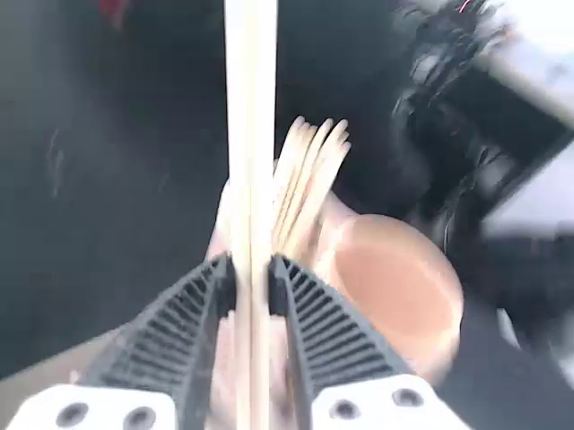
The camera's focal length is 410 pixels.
Query: From the camera, how far is the point at [183, 213]? No need to be exact.
Result: 449 millimetres
Query: Which is closer to the camera if you compare the point at [166, 174] and the point at [138, 377]?
Result: The point at [138, 377]
Query: distance the point at [552, 405] and the point at [86, 155]
No need to be exact.
Result: 578 millimetres
Query: Camera distance of the point at [86, 155]? No need to be exact.
Result: 475 millimetres
Query: What distance separates the point at [552, 405] from the camera? No need to be exact.
Result: 422 millimetres
